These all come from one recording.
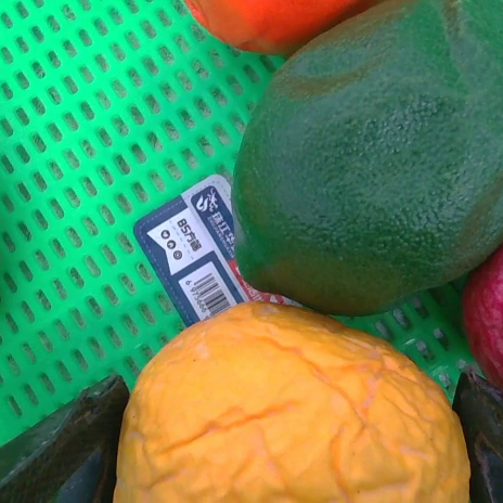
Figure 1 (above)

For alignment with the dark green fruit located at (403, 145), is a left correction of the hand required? No.
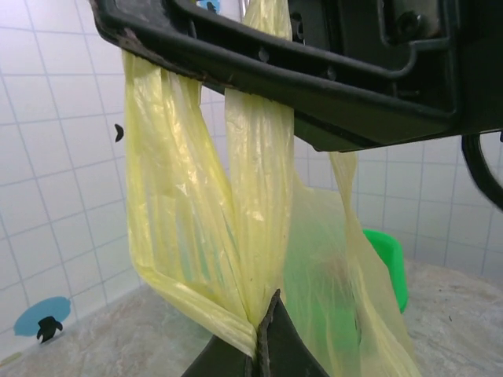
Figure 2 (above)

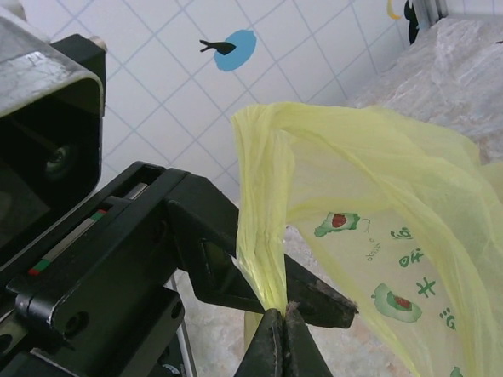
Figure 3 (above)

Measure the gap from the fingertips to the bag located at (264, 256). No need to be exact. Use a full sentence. The straight-line distance between the gripper tips and the bag located at (264, 256) is 3 cm.
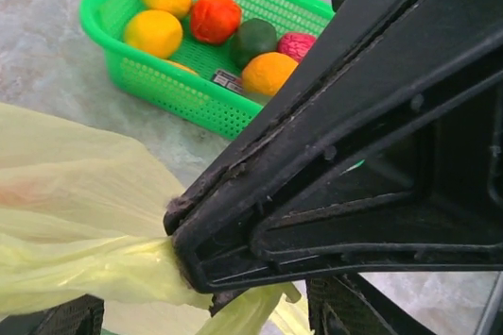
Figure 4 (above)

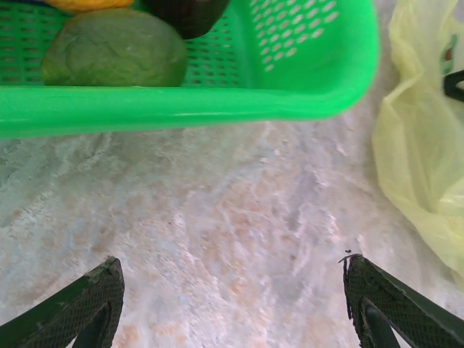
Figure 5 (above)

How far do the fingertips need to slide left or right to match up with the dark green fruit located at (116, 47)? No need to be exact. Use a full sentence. Relative to the jaws, the side-to-side position of the dark green fruit located at (116, 47) is 6 cm to the left.
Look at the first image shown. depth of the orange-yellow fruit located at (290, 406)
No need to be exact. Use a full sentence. From the lens, the orange-yellow fruit located at (290, 406) is about 7 cm away.
